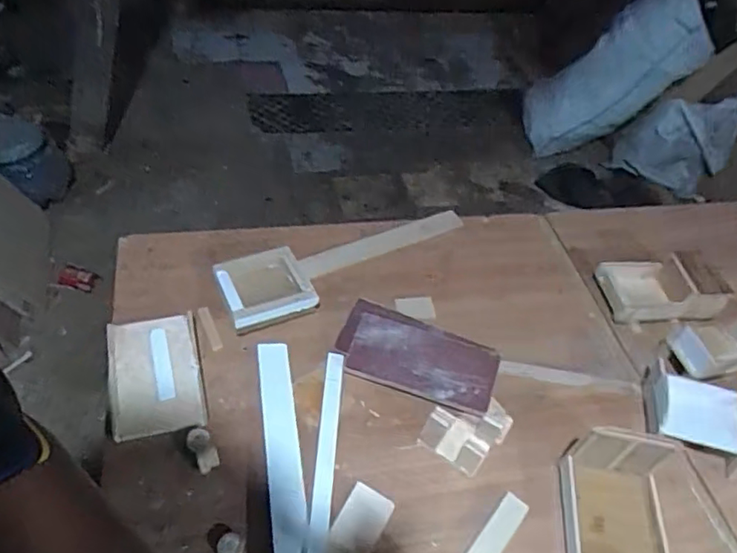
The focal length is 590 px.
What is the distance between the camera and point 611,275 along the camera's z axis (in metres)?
1.01

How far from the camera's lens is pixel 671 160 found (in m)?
2.32

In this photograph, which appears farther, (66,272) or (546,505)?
(66,272)

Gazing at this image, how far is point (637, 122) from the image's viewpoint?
2.30m

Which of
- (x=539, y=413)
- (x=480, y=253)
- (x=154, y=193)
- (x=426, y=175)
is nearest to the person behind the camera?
(x=539, y=413)

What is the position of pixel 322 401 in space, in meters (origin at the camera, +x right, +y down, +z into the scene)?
(-0.063, 0.173, 0.818)

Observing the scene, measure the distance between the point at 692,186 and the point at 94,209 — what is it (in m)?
2.16

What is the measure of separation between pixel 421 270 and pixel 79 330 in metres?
1.10

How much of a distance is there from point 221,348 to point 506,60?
7.584ft

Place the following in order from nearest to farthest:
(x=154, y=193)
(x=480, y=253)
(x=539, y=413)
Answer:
(x=539, y=413), (x=480, y=253), (x=154, y=193)

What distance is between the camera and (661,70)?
231.2 centimetres

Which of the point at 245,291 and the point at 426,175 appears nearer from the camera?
the point at 245,291

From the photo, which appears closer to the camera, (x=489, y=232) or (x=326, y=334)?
(x=326, y=334)

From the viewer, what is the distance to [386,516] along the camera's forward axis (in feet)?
2.38

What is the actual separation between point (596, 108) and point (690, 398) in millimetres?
1741

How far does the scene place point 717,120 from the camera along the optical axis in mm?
2323

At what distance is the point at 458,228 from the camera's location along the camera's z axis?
105.8 centimetres

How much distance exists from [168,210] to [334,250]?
1.10 meters

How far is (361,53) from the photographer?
8.357 ft

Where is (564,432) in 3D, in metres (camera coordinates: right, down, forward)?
(0.280, 0.223, 0.844)

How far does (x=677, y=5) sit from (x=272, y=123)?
1517 mm

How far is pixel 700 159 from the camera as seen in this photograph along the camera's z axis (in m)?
2.35

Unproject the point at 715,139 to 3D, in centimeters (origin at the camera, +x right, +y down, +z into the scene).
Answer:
(137.9, -54.4, 234.3)
